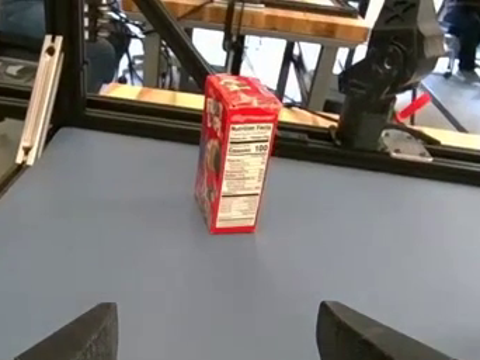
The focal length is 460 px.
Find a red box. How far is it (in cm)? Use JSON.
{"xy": [242, 106], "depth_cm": 34.4}
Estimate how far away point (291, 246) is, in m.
0.41
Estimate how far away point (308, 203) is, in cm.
47.1
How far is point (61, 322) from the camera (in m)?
0.31
